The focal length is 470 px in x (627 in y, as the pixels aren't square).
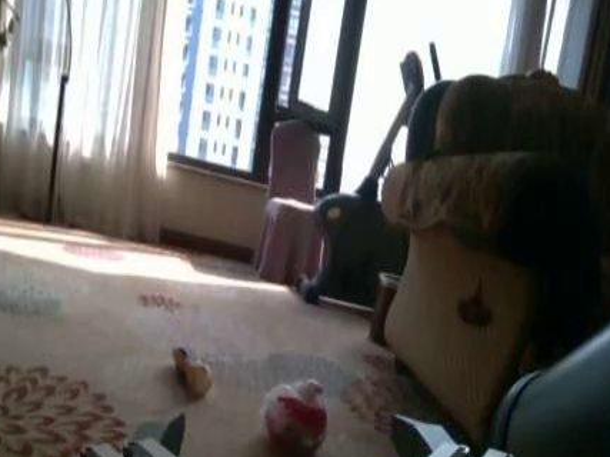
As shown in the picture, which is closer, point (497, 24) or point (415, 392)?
point (415, 392)

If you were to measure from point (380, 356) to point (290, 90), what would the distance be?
210.0 cm

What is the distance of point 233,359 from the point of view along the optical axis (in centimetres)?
158.2

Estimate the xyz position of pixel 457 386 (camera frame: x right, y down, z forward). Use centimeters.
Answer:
(45.5, 35.7, 140.9)

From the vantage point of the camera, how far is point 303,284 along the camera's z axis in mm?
2878

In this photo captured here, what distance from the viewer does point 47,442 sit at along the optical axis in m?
0.885

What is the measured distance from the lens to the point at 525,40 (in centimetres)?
388.0

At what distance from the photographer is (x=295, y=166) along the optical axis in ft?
11.801

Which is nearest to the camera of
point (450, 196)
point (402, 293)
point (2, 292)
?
point (450, 196)

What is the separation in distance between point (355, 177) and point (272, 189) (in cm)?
75.1

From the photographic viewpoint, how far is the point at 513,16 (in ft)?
12.869

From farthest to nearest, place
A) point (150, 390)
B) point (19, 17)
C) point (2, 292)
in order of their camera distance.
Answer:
1. point (19, 17)
2. point (2, 292)
3. point (150, 390)

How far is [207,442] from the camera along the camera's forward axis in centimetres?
104.8

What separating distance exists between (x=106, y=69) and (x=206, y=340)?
225.2 centimetres

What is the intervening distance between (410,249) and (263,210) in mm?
1823

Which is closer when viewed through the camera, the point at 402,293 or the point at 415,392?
the point at 415,392

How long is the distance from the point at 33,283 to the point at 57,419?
101.5 cm

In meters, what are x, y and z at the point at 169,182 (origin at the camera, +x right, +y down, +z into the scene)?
(-1.052, -0.268, 3.527)

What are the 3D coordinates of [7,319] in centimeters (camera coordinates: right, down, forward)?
(-95.6, 21.7, 139.7)

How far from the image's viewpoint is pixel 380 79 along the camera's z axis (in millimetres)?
3933

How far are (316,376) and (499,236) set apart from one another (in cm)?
72.2

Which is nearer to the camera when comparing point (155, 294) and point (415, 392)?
point (415, 392)

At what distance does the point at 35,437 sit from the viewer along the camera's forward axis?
886 mm
